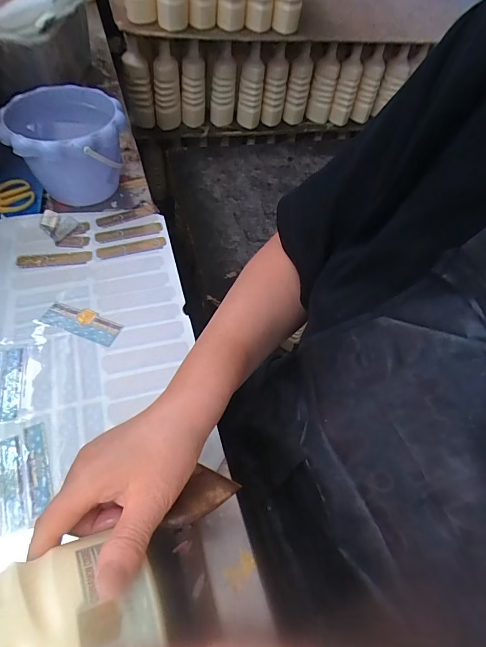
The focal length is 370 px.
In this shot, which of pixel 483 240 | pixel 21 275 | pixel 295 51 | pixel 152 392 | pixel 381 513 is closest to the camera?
pixel 483 240

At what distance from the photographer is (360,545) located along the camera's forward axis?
9.42 inches

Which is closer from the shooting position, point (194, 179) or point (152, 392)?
point (152, 392)

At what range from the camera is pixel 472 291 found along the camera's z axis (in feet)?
0.653

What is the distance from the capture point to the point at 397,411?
22.4 cm

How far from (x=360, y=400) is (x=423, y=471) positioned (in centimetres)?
5.3

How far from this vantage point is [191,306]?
3.814 feet

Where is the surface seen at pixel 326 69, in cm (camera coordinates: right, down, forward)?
(29.0, -87.8, 128.2)

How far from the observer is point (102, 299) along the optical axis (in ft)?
1.489

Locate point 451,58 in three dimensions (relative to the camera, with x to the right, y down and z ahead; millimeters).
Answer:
(121, -154, 215)

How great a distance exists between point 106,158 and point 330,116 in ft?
3.843

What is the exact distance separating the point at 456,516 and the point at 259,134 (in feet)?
4.534

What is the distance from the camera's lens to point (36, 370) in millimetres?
395

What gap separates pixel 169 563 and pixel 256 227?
0.807 metres

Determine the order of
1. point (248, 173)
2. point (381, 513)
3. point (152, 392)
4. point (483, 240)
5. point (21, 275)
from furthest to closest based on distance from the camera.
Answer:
point (248, 173)
point (21, 275)
point (152, 392)
point (381, 513)
point (483, 240)

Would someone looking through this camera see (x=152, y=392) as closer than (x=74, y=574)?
No

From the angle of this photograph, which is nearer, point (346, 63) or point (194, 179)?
point (194, 179)

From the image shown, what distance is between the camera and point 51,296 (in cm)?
44.9

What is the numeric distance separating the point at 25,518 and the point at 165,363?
18.6 cm

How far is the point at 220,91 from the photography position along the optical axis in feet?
4.130

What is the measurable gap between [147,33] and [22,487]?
1134 mm

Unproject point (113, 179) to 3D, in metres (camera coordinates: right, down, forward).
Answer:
(-0.186, -0.207, 0.533)

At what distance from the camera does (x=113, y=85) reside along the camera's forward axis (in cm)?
76.9
